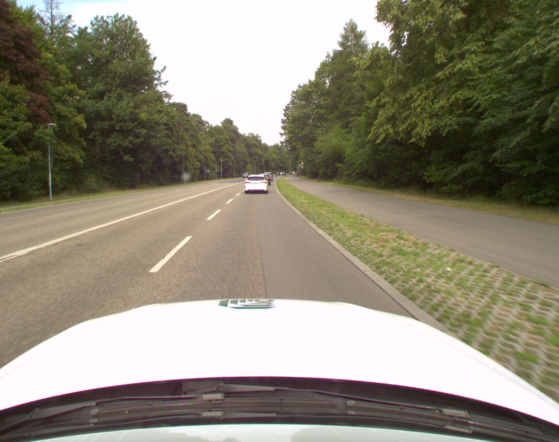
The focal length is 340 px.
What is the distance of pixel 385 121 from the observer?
1757cm

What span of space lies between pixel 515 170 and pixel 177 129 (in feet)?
152

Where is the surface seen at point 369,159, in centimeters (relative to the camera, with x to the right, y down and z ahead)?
(663, -464, 2586)

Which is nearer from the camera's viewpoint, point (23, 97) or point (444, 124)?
point (444, 124)

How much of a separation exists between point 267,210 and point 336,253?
7.47 m

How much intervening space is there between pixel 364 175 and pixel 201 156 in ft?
155

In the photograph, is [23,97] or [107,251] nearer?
[107,251]

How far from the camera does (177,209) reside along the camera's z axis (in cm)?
1437

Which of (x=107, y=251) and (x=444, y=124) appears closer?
(x=107, y=251)

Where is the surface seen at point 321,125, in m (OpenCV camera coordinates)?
(6.15, -14.56, 51.19)

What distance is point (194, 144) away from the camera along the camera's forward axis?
237 feet

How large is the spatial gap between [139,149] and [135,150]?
11.9ft

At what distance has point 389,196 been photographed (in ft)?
64.9

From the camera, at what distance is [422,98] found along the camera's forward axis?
15.5m

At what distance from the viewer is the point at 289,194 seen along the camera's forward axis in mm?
24045

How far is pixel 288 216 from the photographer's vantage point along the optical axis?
12.0 meters

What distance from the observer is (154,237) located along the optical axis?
7.86 metres

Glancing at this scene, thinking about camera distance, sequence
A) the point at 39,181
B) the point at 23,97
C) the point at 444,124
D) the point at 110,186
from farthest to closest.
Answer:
the point at 110,186
the point at 39,181
the point at 23,97
the point at 444,124

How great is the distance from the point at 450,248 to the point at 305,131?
47.3 metres

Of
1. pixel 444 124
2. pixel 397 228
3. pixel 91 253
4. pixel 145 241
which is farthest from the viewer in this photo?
pixel 444 124

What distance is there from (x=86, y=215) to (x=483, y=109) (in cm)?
1672

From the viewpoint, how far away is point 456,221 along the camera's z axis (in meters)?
10.1

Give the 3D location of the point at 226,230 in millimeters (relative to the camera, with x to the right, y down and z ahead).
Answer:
(-1439, 234, 8934)
